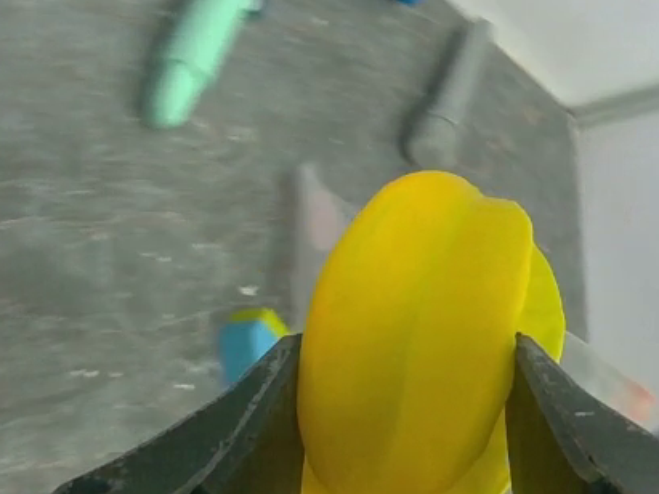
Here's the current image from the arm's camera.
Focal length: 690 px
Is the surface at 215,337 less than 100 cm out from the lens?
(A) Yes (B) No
A
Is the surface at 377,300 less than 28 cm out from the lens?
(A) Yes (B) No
A
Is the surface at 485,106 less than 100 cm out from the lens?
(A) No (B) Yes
B
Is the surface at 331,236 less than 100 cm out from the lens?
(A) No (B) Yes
B
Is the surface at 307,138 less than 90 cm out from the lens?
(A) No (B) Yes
B
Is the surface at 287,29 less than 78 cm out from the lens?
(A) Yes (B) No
A
